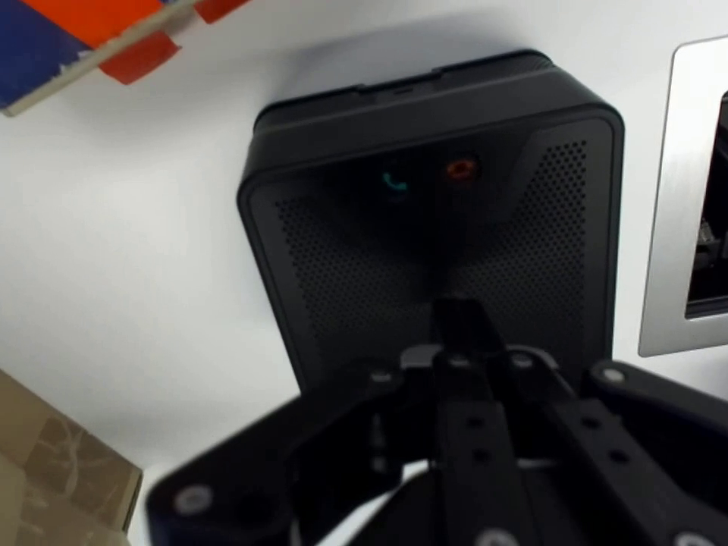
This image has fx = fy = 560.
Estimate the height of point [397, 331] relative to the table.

76 millimeters

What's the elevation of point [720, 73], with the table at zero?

0 millimeters

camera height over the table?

226 millimeters

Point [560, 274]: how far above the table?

75 millimeters

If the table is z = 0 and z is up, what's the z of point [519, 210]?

74 millimeters

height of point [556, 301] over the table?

75 millimeters

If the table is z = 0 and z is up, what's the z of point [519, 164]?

75 millimeters

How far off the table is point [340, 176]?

74 millimeters

